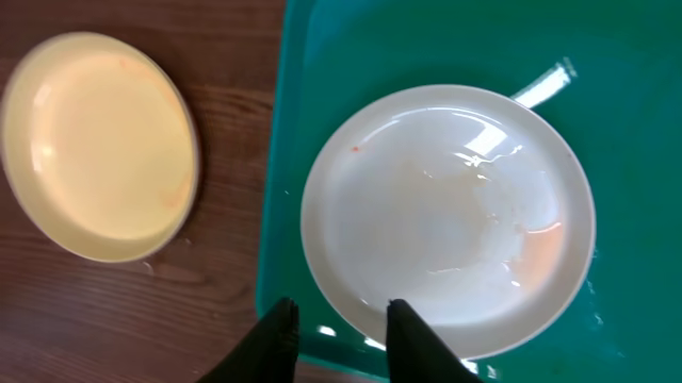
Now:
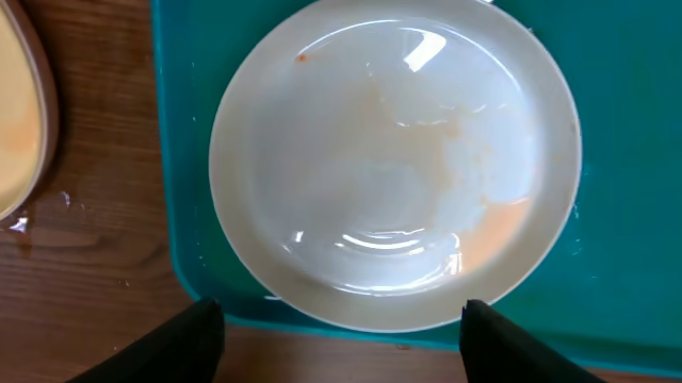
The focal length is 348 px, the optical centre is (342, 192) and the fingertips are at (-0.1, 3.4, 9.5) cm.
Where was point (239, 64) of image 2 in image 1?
[319, 150]
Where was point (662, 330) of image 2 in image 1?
out of view
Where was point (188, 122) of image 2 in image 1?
[282, 195]
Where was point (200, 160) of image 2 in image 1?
[289, 223]
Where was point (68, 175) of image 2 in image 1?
[195, 226]
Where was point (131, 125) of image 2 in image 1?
[243, 194]
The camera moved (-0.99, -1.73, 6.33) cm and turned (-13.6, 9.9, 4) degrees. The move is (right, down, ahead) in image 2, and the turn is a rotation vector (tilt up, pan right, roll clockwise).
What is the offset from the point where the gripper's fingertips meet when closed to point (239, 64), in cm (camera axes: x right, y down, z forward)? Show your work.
Match in image 1: (319, 150)
Lens distortion: small
Corrected for the turn = (319, 150) rotated by (13.6, -9.9, -4) degrees = (247, 63)
Shift in x = 247 − 239 = 8 px, too small to triangulate
Depth ≈ 17.9 cm
Right of the camera = (x − centre x) × depth / focal length = (239 − 342) × 17.9 / 348 = -5.3 cm
Down from the camera = (y − centre y) × depth / focal length = (64 − 192) × 17.9 / 348 = -6.6 cm
From the fingertips = (right, down, depth) − fingertips = (-5.3, -6.6, 17.9) − (-0.1, 3.4, 9.5) = (-5.2, -10.0, 8.4) cm
Between the fingers? no
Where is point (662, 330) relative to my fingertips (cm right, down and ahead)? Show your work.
Match in image 1: out of view, so can't triangulate
Depth ≈ 23.0 cm
Right of the camera ≈ 21.5 cm
Down from the camera ≈ 9.3 cm
From the fingertips = (right, down, depth) − fingertips = (21.5, 9.3, 23.0) − (-0.1, 3.4, 9.5) = (21.6, 5.9, 13.5) cm
Between the fingers? no
